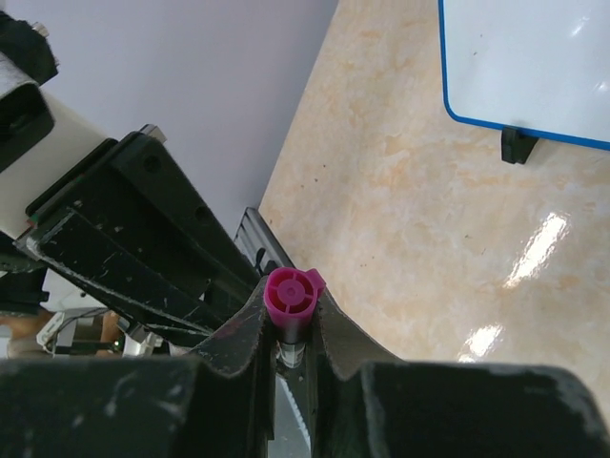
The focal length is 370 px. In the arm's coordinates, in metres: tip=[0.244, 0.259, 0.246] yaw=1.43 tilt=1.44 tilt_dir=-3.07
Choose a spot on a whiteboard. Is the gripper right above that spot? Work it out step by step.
Whiteboard: at (526, 62)
Spot straight below the gripper: (570, 337)
Gap right in the picture ≈ 0.051 m, after correcting for the viewing angle (in raw pixels, the point is left of the landing spot)
Gap up in the picture ≈ 0.186 m
Picture right, in the arm's axes = (cos(yaw), sin(yaw)) = (cos(1.43), sin(1.43)) = (0.140, 0.990)
Picture up, in the arm's axes = (-sin(yaw), cos(yaw)) = (-0.990, 0.140)
Move = gap right × picture right + gap up × picture up = 0.051 × (0.140, 0.990) + 0.186 × (-0.990, 0.140) = (-0.177, 0.077) m
New position = tip + move = (0.244, 0.259) + (-0.177, 0.077) = (0.067, 0.336) m
Distance to move = √((-0.177)² + 0.077²) = 0.193 m
Lined up (within 0.02 m)? 0.193 ≥ 0.02, so no
